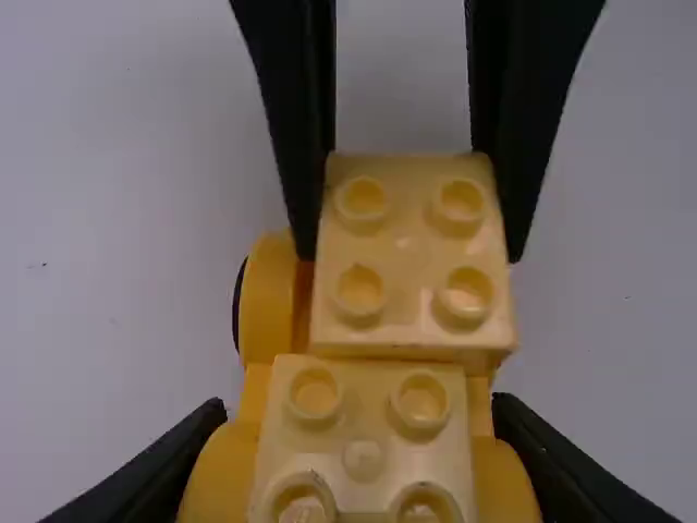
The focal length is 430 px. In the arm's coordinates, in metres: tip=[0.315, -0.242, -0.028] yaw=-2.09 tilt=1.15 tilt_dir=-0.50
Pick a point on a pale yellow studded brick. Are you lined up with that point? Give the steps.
Pale yellow studded brick: pixel (366, 420)
Spot straight below the gripper: (360, 419)
Offset right in the picture ≈ 0.002 m
Offset up in the picture ≈ -0.010 m
Picture right, in the arm's axes = (cos(yaw), sin(yaw)) = (cos(-2.09), sin(-2.09)) = (-0.496, -0.868)
Picture up, in the arm's axes = (-sin(yaw), cos(yaw)) = (0.868, -0.496)
Move = offset right × picture right + offset up × picture up = 0.002 × (-0.496, -0.868) + (-0.010) × (0.868, -0.496) = (-0.010, 0.003) m
New position = tip + move = (0.315, -0.242) + (-0.010, 0.003) = (0.305, -0.239) m
Distance to move = √((-0.010)² + 0.003²) = 0.010 m
Lined up (within 0.02 m)? 0.010 < 0.02, so yes
